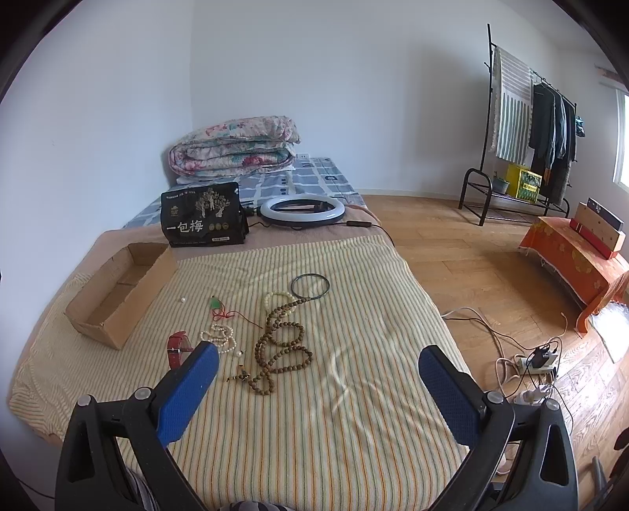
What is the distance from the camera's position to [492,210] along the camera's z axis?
67.37 inches

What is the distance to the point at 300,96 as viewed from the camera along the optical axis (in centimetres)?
136.6

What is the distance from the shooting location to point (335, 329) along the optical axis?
1.196ft

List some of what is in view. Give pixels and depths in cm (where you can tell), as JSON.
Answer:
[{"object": "ring light", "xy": [301, 210]}, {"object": "red cord", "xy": [224, 314]}, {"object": "folded floral quilt", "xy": [236, 147], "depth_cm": 113.2}, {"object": "pale bead bracelet", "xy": [277, 301]}, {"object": "striped yellow blanket", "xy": [334, 413], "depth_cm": 25.8}, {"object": "wooden floor", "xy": [472, 256], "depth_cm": 114.8}]

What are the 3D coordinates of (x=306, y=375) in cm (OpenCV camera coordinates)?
(-1.3, 13.5, 30.1)

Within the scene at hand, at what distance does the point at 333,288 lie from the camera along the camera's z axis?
44.3 cm

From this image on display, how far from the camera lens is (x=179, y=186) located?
118.4 centimetres

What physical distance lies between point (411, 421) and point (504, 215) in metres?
2.232

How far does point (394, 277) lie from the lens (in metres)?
0.466

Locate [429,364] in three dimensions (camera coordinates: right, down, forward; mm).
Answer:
(48, 39, 90)

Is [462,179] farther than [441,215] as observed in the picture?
Yes

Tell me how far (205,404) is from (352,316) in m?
0.262

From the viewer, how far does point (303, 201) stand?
790 millimetres

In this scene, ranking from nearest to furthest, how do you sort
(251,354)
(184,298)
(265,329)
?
1. (251,354)
2. (265,329)
3. (184,298)

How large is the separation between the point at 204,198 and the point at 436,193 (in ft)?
6.488

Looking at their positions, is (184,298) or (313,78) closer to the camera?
(184,298)

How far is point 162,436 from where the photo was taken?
5.1 cm

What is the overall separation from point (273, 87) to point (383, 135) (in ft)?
2.927
